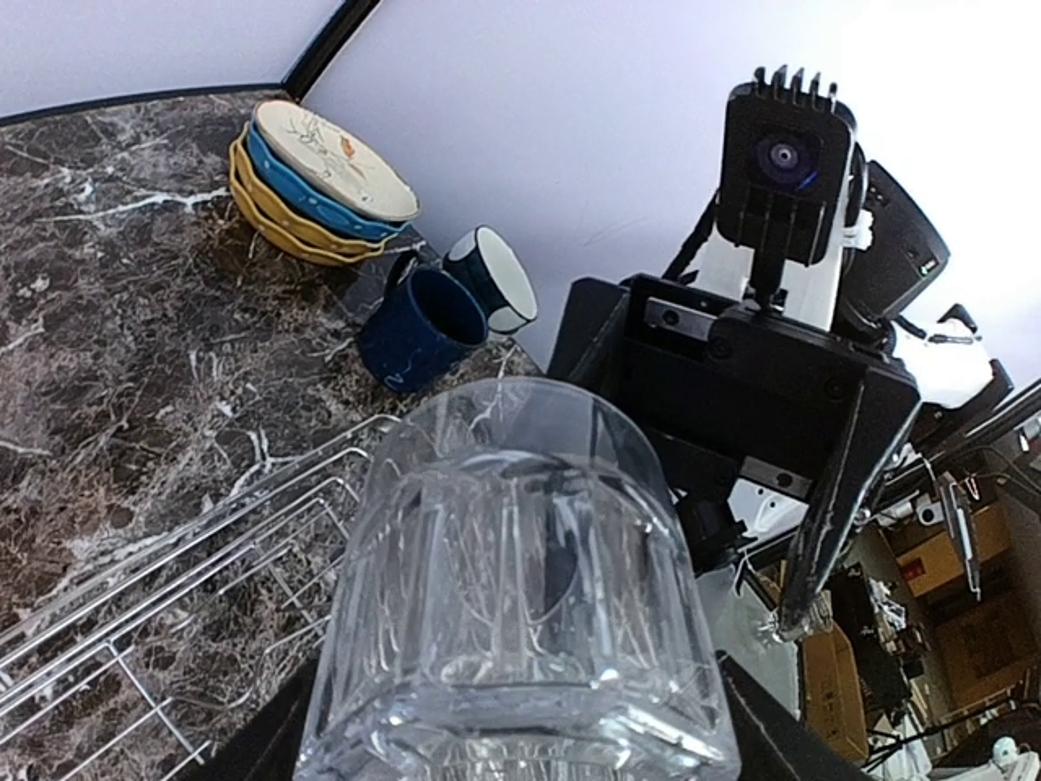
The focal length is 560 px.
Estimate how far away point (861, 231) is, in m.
0.185
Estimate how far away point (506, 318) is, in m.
0.549
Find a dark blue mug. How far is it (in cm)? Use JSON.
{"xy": [428, 324], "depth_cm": 44.0}
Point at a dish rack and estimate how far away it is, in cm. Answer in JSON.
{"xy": [142, 666], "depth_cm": 22.9}
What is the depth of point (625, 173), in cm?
63.7
